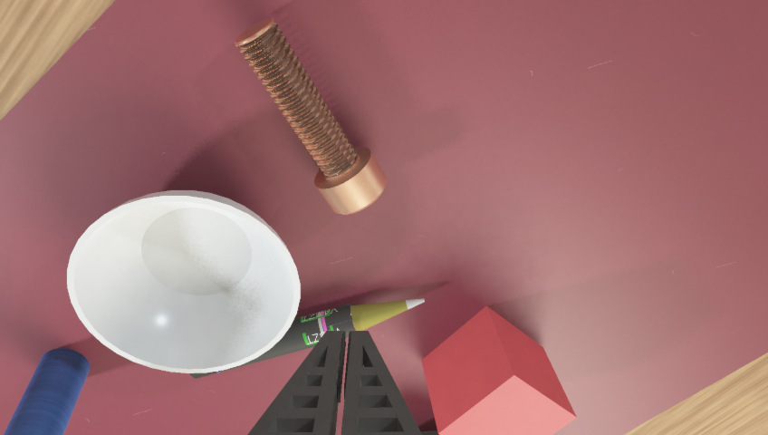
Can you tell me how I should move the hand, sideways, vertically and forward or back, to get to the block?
Right 71mm, down 105mm, forward 119mm
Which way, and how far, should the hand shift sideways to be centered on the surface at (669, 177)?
Right 168mm
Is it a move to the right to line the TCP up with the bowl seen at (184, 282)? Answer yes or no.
No
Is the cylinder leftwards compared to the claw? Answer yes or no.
Yes
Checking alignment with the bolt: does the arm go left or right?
Left
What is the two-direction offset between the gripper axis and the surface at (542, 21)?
Right 84mm, up 78mm
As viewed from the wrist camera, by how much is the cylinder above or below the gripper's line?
Down 106mm
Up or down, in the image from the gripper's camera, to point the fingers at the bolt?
Up
